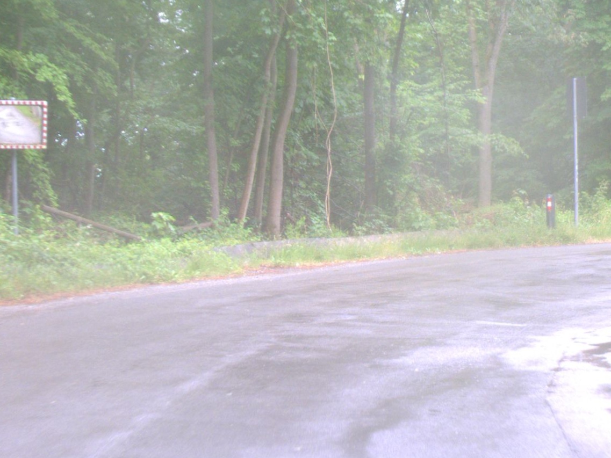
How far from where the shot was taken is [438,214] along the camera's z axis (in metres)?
38.1

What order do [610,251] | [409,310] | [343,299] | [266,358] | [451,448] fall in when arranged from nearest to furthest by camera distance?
[451,448]
[266,358]
[409,310]
[343,299]
[610,251]

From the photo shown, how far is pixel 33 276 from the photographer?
21.9 m

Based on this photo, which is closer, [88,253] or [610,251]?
[88,253]

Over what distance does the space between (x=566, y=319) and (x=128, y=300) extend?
4917 mm

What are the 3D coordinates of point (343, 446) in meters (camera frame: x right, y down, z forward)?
(0.22, 1.24, 10.54)

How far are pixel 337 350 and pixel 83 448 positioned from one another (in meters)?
6.48

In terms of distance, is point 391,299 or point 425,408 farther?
point 391,299

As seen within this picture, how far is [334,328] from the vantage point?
18476 millimetres

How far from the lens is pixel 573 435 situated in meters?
11.3

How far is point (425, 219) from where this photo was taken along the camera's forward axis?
1511 inches

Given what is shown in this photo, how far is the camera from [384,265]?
28954 mm

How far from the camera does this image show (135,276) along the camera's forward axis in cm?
2451

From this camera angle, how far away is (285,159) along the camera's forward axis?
138 ft

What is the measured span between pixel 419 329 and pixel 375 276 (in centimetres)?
781

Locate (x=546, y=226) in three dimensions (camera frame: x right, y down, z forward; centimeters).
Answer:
(485, -4, 3716)

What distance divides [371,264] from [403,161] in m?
14.2

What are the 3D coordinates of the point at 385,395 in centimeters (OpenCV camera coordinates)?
(56, 117, 1302)

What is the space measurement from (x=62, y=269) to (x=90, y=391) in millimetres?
10679

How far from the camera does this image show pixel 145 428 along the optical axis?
36.8ft

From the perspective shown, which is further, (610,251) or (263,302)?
(610,251)

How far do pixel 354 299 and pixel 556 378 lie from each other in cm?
786

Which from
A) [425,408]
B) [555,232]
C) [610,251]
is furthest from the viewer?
[555,232]
